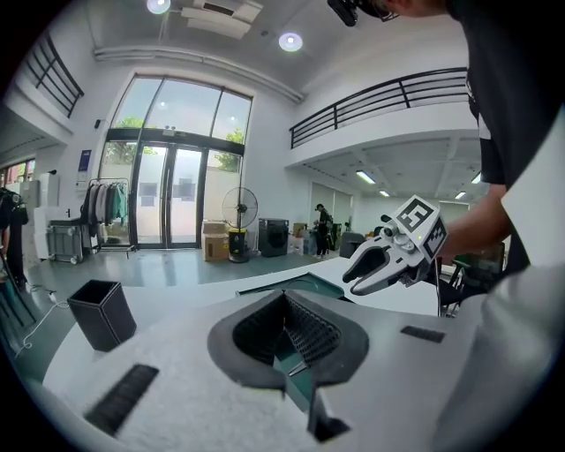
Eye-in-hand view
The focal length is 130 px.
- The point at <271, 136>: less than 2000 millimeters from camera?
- Nope.
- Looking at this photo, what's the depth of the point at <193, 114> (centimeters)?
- Around 241.2 centimeters.
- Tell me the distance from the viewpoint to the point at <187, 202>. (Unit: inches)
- Around 108.5 inches.
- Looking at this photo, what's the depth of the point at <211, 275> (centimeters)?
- Around 193.6 centimeters.
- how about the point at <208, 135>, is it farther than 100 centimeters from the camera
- Yep.
